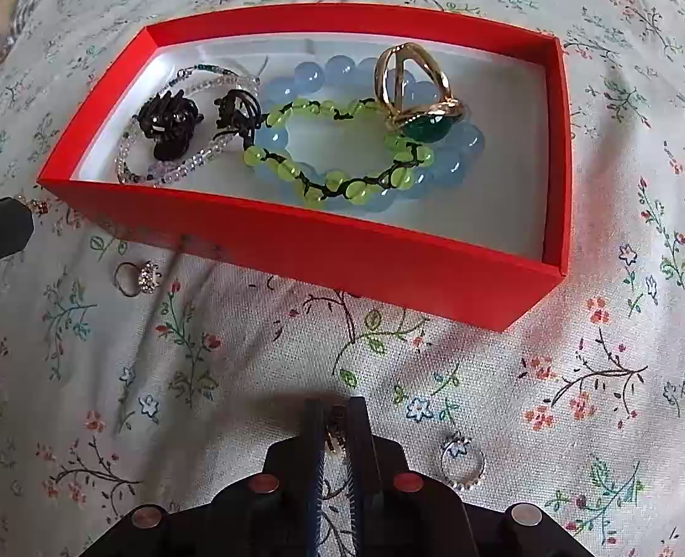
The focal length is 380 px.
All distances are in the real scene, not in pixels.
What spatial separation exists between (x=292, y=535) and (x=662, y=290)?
0.166 metres

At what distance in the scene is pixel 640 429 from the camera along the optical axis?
105mm

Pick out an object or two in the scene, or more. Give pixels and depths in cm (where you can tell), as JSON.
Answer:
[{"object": "floral bedspread", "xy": [643, 371], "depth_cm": 11.4}, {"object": "green bead bracelet", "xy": [334, 148]}, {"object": "pale blue bead bracelet", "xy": [450, 166]}, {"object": "small gold-coloured earring", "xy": [335, 435]}, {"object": "green stone", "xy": [429, 127], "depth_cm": 9.5}, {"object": "silver stone-set ring", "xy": [139, 277]}]

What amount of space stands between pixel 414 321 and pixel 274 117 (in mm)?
80

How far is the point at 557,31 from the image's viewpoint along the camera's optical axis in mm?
175

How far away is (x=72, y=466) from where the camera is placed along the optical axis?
0.123 meters

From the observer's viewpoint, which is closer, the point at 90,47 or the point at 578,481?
the point at 578,481

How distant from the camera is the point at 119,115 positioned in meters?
0.137

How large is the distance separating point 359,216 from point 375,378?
55 millimetres

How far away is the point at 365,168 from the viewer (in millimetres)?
98

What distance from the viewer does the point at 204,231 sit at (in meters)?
0.114

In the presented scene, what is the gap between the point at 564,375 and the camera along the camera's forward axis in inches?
4.53

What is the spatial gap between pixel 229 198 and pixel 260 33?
96mm

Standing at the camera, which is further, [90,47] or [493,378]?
[90,47]

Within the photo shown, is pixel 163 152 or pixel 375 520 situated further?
pixel 163 152

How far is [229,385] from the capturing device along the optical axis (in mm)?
127

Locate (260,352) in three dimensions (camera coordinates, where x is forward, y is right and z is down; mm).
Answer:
(129, -28, 25)

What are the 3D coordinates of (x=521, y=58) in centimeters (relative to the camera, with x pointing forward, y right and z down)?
(10.9, 6.3, -7.9)
